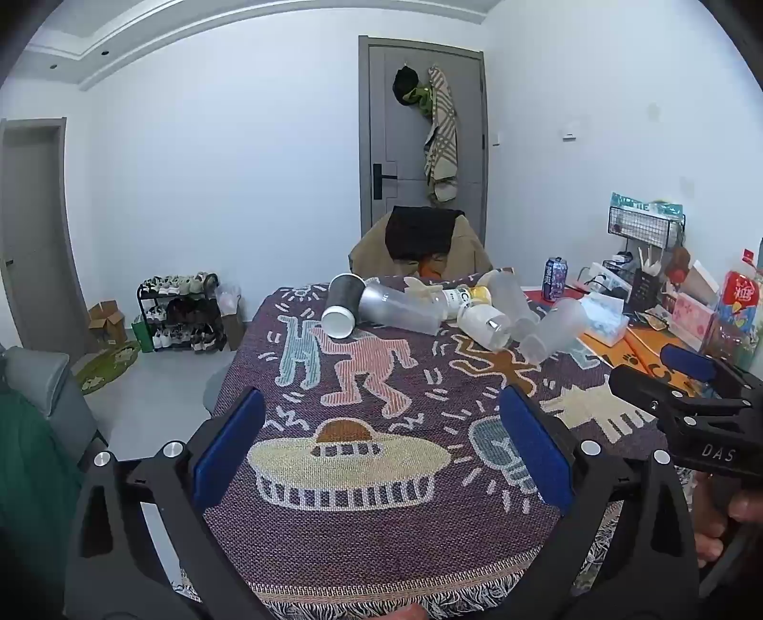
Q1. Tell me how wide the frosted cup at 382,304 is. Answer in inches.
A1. 2.6 in

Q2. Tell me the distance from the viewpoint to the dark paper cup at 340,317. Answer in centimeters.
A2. 53.5 cm

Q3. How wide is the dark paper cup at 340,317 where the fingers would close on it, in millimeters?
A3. 63 mm

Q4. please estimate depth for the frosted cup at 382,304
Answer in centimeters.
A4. 55.9 cm

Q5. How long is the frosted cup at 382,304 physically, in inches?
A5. 6.2 in

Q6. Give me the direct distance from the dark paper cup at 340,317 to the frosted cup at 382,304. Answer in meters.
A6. 0.085 m

